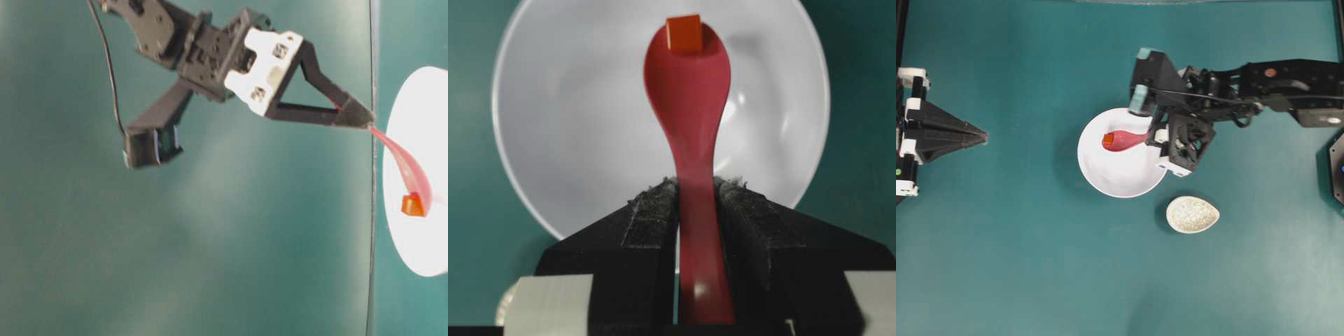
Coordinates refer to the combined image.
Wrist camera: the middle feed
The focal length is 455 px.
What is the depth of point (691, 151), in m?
0.164
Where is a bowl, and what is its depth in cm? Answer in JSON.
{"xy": [575, 126], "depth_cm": 25.0}
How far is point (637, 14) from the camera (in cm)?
23.7
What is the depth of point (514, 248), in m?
0.289
